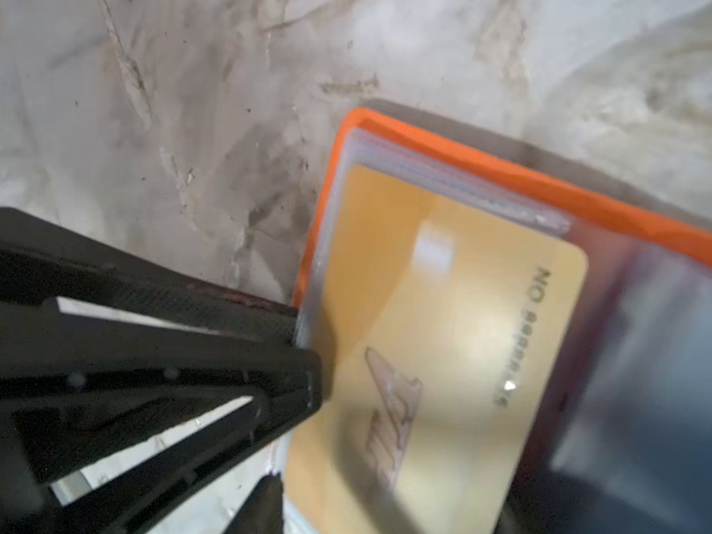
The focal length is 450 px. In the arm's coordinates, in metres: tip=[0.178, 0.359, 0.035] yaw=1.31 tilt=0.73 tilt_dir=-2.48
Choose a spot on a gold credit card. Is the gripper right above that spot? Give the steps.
Gold credit card: at (448, 289)
Going straight down, the gripper lands at: (389, 491)
Offset right in the picture ≈ 0.015 m
Offset up in the picture ≈ 0.042 m
Picture right, in the arm's axes = (cos(yaw), sin(yaw)) = (cos(1.31), sin(1.31)) = (0.258, 0.966)
Picture up, in the arm's axes = (-sin(yaw), cos(yaw)) = (-0.966, 0.258)
Move = offset right × picture right + offset up × picture up = 0.015 × (0.258, 0.966) + 0.042 × (-0.966, 0.258) = (-0.037, 0.025) m
New position = tip + move = (0.178, 0.359) + (-0.037, 0.025) = (0.141, 0.384) m
Distance to move = √((-0.037)² + 0.025²) = 0.045 m
Lined up (within 0.02 m)? 0.045 ≥ 0.02, so no
